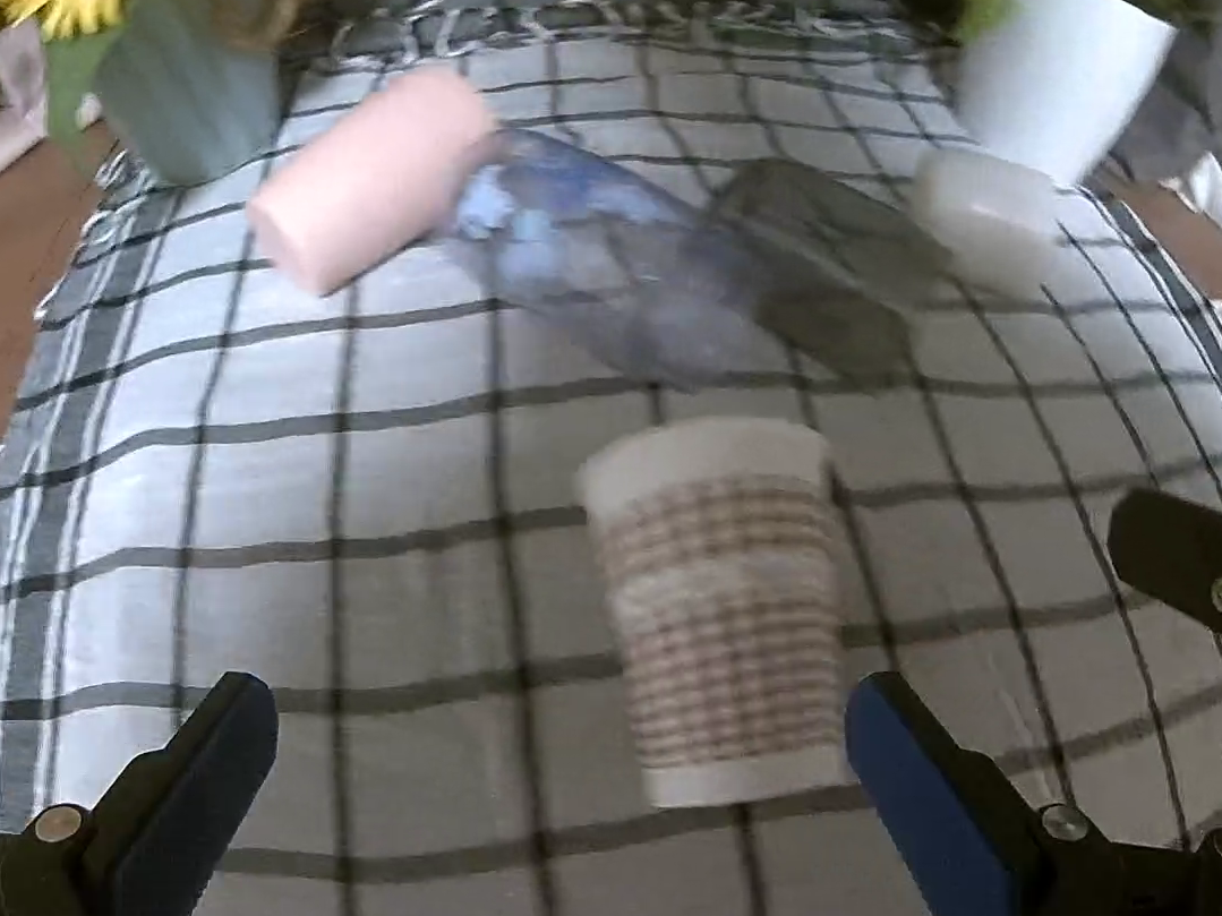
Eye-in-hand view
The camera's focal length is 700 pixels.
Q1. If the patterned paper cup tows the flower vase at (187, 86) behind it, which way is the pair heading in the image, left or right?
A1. right

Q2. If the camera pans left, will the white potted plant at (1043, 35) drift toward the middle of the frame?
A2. no

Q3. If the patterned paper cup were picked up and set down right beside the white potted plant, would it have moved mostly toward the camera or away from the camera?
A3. away from the camera

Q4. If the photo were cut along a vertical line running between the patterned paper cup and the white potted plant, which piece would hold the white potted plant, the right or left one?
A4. right

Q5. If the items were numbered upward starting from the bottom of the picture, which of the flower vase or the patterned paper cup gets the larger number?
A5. the flower vase

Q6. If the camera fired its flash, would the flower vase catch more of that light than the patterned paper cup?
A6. no

